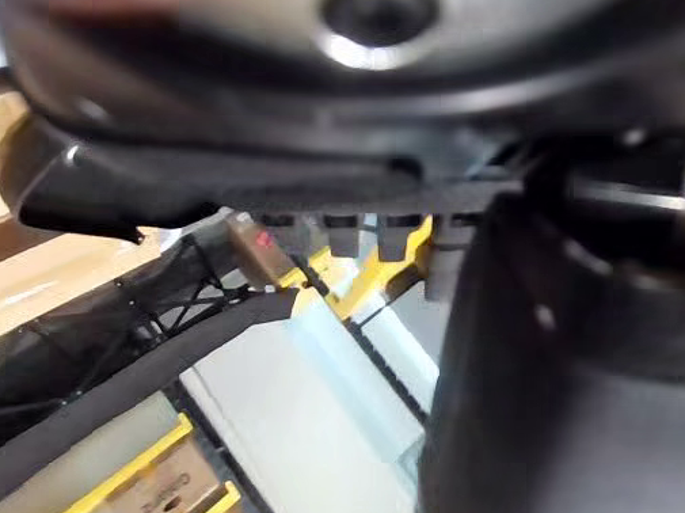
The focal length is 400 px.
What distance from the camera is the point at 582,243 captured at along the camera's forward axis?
0.043m

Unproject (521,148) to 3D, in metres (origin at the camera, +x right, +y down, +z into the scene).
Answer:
(0.023, -0.014, 0.051)

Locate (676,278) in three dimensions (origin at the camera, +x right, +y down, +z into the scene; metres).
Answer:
(0.033, 0.002, 0.038)

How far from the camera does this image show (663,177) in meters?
0.046

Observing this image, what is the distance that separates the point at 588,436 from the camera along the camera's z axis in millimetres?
40

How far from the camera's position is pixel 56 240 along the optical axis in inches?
19.83

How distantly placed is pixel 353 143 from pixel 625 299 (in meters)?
0.035

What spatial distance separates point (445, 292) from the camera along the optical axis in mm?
115

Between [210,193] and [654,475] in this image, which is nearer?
[654,475]

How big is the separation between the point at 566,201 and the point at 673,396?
0.078 ft

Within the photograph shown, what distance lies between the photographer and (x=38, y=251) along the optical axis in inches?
19.66

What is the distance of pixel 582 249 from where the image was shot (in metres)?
0.042

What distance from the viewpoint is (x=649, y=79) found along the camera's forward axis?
0.045m

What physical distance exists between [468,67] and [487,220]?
1.9 cm

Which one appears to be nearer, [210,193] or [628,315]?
[628,315]

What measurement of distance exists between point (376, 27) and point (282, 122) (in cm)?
1.5

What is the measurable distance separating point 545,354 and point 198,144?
0.164 ft

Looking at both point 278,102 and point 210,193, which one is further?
point 210,193

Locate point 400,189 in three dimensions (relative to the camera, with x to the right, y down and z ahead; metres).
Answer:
(0.009, -0.010, 0.063)

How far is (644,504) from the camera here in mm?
40
